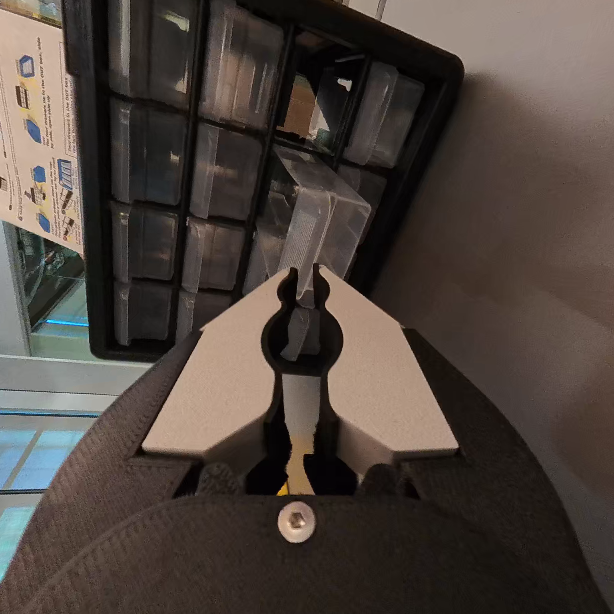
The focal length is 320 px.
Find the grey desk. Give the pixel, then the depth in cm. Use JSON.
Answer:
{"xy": [546, 246], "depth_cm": 13.5}

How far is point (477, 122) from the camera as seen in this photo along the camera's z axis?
182 mm

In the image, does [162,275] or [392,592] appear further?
[162,275]

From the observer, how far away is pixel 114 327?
25.3cm

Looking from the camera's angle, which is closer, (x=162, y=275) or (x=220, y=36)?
(x=220, y=36)

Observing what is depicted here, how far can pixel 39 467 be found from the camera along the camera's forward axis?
8.849 feet

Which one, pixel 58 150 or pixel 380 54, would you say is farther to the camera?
pixel 58 150

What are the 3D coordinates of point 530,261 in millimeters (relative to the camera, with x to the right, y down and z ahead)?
(99, -21, 141)

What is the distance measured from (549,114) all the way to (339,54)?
0.13 meters

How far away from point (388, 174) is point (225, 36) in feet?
0.42

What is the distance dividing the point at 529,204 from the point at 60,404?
3.94 meters

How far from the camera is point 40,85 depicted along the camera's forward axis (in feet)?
1.31

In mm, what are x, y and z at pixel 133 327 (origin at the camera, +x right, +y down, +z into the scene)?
(-139, 16, 259)

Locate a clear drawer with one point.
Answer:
(322, 221)

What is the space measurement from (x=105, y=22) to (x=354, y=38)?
12.5 centimetres

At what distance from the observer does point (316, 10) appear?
15.8 centimetres

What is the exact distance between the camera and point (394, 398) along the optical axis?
75 millimetres

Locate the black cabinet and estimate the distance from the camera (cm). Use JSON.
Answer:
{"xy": [90, 163], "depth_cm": 18.2}

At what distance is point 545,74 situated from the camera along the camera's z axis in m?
0.14

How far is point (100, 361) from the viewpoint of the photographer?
3.17 metres
